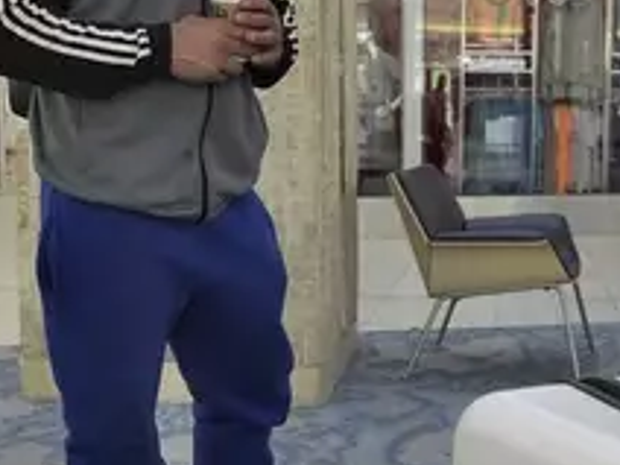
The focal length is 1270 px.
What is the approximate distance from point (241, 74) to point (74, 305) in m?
0.44

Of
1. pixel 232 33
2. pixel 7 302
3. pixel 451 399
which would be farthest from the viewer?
pixel 7 302

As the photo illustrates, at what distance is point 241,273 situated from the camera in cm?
206

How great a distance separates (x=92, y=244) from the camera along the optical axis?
6.39 feet

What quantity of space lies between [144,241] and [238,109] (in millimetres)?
284

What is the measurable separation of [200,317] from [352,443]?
165cm

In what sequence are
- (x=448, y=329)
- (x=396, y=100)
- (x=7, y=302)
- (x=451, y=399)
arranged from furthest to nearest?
(x=396, y=100), (x=7, y=302), (x=448, y=329), (x=451, y=399)

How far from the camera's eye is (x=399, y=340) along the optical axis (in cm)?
529

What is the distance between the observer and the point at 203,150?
1990 mm

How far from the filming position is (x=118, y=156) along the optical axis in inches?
76.5

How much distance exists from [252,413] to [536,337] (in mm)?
3250

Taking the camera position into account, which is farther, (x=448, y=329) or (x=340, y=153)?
(x=448, y=329)

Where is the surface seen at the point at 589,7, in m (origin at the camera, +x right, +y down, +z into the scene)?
(2.25, -1.81, 10.18)

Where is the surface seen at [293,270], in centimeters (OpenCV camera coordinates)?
(-5, 12, 405)

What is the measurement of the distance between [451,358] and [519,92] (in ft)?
18.4

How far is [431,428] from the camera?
3.82 meters

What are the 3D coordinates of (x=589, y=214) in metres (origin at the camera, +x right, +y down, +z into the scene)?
(2.18, -0.14, 9.89)

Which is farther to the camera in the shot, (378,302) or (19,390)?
(378,302)

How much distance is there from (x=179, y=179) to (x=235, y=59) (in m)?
0.22

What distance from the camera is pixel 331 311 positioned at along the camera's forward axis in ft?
13.9

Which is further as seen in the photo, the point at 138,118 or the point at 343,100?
the point at 343,100

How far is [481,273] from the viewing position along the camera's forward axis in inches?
171

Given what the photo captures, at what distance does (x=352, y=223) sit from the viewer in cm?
495
